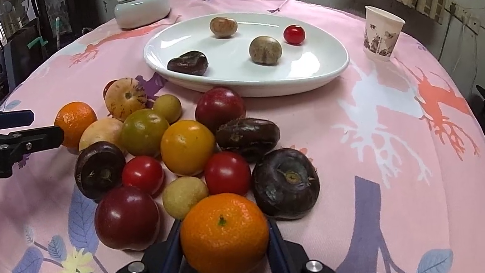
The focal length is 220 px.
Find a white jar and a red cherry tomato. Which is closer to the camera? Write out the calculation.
White jar: at (144, 5), depth ≈ 36.0 cm
Red cherry tomato: at (228, 172), depth ≈ 13.1 cm
Compare the depths: 13.1 < 36.0
Answer: red cherry tomato
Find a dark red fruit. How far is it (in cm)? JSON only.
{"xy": [126, 219], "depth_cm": 10.5}
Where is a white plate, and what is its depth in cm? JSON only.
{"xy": [305, 67], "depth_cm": 23.4}
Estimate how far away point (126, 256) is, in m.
0.123
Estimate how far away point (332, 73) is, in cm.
17.1
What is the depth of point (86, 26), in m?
0.999
